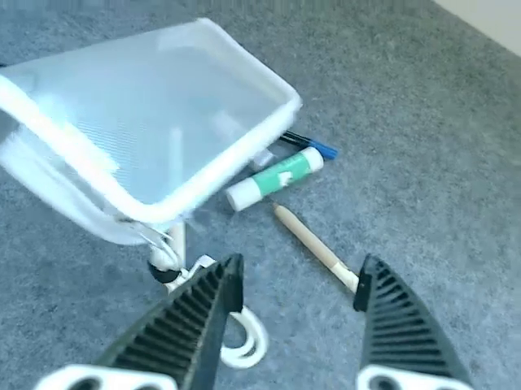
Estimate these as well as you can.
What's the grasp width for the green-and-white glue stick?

0.019 meters

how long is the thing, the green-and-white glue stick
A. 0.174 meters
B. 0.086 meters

B

